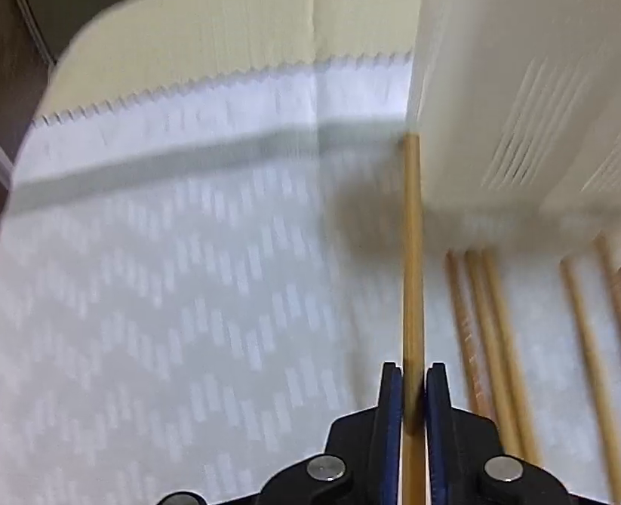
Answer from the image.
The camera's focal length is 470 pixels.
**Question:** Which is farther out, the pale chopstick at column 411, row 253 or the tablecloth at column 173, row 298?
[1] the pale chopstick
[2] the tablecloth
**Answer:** [2] the tablecloth

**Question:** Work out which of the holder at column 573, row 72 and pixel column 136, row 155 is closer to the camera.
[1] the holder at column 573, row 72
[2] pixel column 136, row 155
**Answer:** [1] the holder at column 573, row 72

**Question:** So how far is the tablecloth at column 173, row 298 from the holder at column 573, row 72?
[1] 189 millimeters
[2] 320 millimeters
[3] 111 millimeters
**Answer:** [1] 189 millimeters

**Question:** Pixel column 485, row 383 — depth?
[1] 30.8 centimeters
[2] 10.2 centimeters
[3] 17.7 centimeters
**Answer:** [3] 17.7 centimeters

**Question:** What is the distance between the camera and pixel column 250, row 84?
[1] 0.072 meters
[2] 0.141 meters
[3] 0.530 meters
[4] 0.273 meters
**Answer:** [4] 0.273 meters

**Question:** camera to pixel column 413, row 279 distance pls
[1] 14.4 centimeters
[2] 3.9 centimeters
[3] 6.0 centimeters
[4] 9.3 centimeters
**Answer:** [1] 14.4 centimeters

